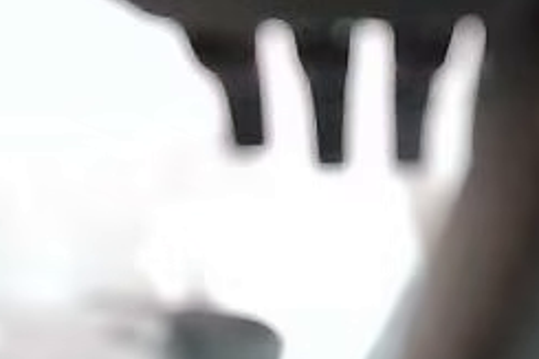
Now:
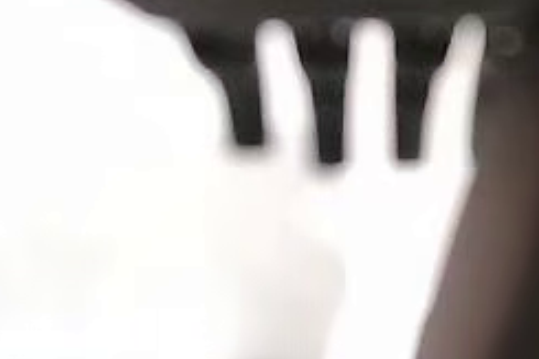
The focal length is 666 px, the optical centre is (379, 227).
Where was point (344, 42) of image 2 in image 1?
on the gripper
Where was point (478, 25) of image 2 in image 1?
on the gripper
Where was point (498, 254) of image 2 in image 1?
on the gripper
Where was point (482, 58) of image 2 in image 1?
on the gripper
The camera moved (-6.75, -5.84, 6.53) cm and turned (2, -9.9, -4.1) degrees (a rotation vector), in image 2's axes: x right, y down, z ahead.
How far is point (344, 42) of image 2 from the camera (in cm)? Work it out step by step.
Same point in image 1: it moves with the camera, so can't triangulate
Depth by eye ~ 14.2 cm
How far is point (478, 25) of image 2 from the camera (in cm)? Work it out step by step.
Same point in image 1: it moves with the camera, so can't triangulate
Depth by eye ~ 7.0 cm
